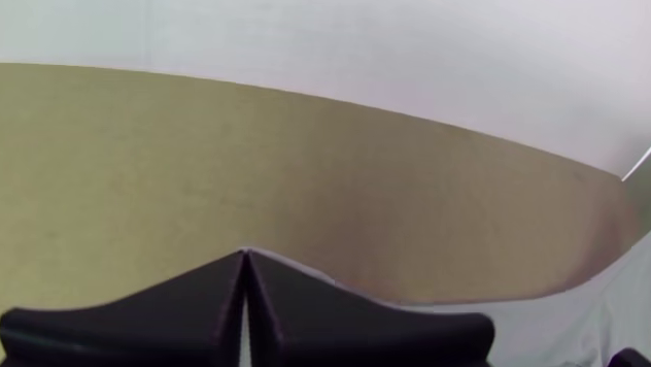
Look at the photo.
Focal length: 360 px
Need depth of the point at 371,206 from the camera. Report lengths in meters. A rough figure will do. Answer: 0.31 meters.
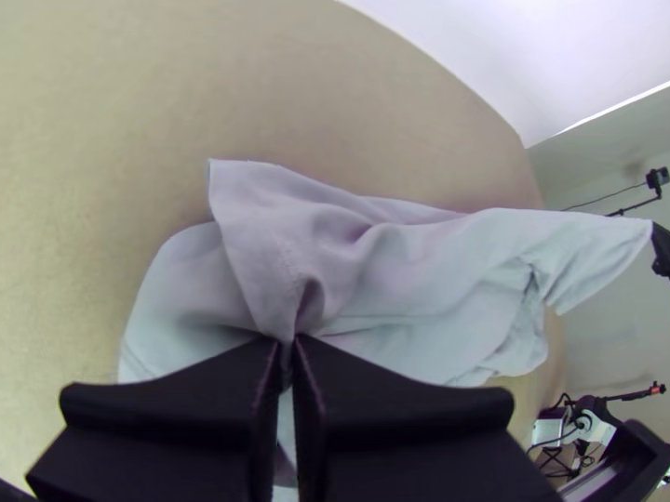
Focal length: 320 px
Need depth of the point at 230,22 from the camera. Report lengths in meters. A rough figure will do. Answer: 0.21 meters.
